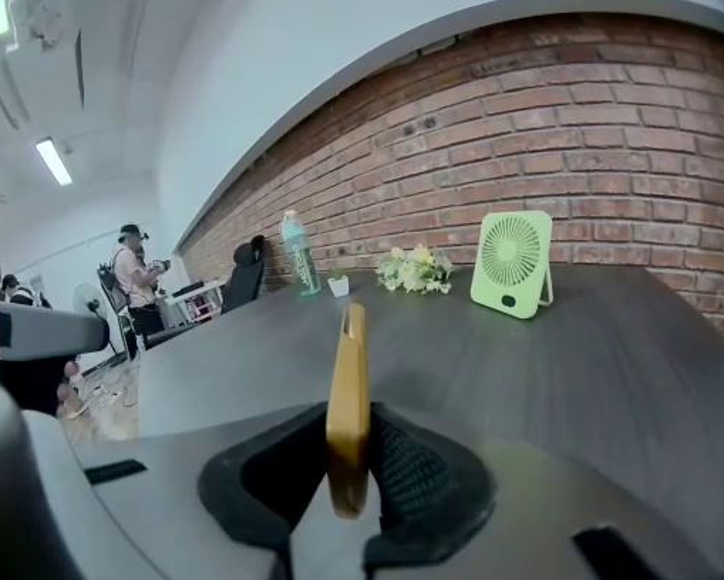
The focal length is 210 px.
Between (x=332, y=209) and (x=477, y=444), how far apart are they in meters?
0.931

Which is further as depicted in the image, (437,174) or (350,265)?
(350,265)

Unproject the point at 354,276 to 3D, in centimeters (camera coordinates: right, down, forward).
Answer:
(-2.7, -5.2, 81.6)

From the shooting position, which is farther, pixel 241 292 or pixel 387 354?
pixel 241 292

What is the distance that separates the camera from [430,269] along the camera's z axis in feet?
1.647

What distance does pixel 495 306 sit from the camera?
34.1 centimetres

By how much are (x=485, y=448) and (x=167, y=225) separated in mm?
4525

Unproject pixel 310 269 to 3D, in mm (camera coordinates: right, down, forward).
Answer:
(-169, -69, 696)

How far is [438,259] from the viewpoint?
54.2 cm

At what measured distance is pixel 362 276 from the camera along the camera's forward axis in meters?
0.789

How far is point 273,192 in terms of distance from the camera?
1.105 meters

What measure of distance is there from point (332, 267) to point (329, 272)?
25mm

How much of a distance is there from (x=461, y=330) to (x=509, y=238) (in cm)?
17.7

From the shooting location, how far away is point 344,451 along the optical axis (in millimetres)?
80

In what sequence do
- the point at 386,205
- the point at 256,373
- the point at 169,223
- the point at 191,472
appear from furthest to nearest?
the point at 169,223, the point at 386,205, the point at 256,373, the point at 191,472

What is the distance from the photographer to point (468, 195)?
1.909 feet

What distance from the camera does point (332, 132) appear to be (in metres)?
0.764

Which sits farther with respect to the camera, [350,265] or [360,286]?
[350,265]

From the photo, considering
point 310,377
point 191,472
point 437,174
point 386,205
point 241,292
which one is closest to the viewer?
point 191,472

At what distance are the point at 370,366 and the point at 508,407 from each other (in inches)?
6.79

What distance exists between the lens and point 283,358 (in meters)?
0.339

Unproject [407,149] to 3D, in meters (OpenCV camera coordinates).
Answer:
(0.150, -0.460, 0.634)

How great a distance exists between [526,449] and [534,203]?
613 mm
